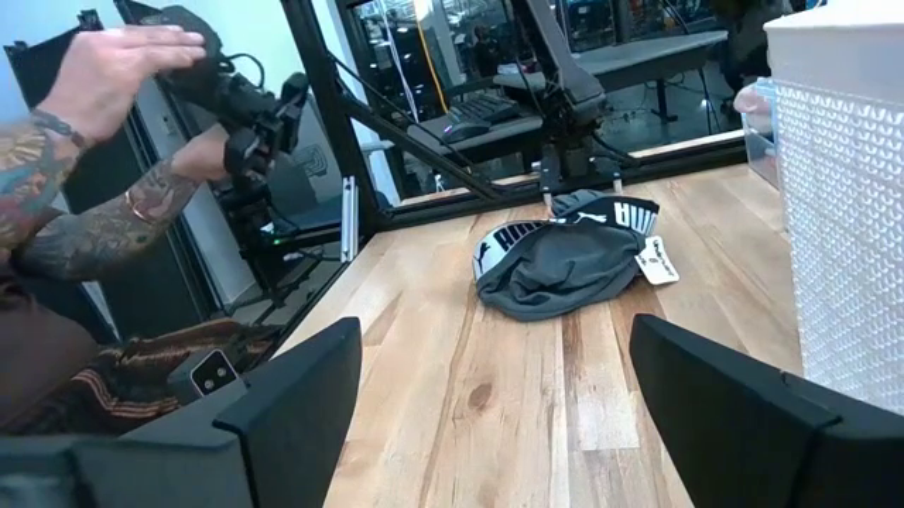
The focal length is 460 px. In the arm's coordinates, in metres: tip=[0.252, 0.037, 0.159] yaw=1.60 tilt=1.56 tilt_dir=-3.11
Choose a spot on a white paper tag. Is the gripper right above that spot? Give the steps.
White paper tag: pixel (660, 273)
Spot straight below the gripper: below the image
Offset right in the image ≈ 0.147 m
Offset up in the image ≈ 0.317 m
Image right, in the arm's axes = (cos(yaw), sin(yaw)) = (cos(1.60), sin(1.60)) = (-0.029, 1.000)
Image up, in the arm's axes = (-sin(yaw), cos(yaw)) = (-1.000, -0.029)
Move = offset right * image right + offset up * image up = 0.147 * (-0.029, 1.000) + 0.317 * (-1.000, -0.029) = (-0.321, 0.138) m
Goal = tip + move = (0.252, 0.037) + (-0.321, 0.138) = (-0.069, 0.175) m
Distance to move = sqrt((-0.321)^2 + 0.138^2) = 0.349 m
Lined up (within 0.02 m)? 0.349 >= 0.02, so no
